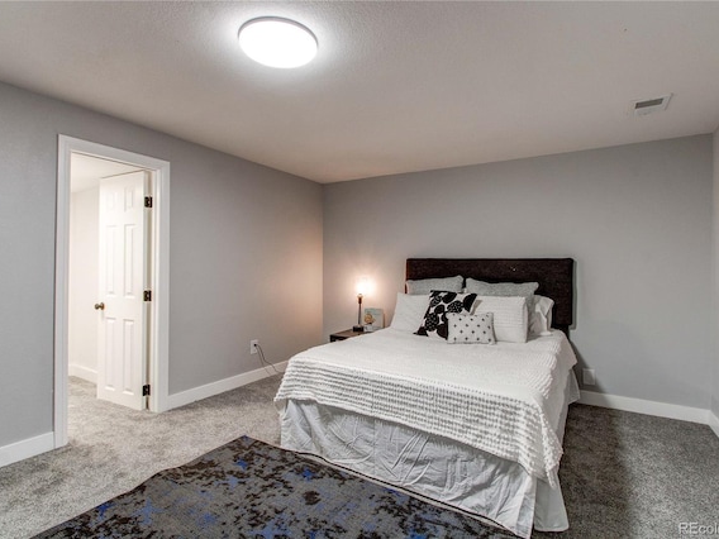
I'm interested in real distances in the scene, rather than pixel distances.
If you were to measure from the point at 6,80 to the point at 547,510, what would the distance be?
149 inches

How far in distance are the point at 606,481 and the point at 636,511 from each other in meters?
0.27

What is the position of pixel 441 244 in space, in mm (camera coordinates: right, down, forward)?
(896, -272, 4275)

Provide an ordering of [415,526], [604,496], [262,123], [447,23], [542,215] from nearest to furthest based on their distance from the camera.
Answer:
[415,526] → [447,23] → [604,496] → [262,123] → [542,215]

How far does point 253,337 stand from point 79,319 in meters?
2.14

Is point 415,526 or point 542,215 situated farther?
point 542,215

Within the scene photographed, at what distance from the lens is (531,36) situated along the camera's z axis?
184 centimetres

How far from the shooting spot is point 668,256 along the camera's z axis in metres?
3.26

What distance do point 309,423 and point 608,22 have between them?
2677 mm

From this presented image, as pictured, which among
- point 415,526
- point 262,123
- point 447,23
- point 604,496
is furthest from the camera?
point 262,123

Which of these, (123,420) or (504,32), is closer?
(504,32)

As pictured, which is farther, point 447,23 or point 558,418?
point 558,418

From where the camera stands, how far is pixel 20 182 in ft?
7.92

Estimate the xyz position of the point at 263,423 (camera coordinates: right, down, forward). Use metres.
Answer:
(-0.75, 1.21, 3.04)

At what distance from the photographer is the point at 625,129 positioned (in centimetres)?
306

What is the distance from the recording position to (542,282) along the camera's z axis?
143 inches

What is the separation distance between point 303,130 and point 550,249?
253 cm

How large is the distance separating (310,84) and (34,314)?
229 cm

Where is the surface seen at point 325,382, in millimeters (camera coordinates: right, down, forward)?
(-211, 711, 2438)

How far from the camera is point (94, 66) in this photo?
2153mm

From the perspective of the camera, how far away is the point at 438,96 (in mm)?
2493

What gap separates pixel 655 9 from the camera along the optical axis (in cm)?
165

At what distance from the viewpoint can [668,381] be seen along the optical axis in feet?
10.7
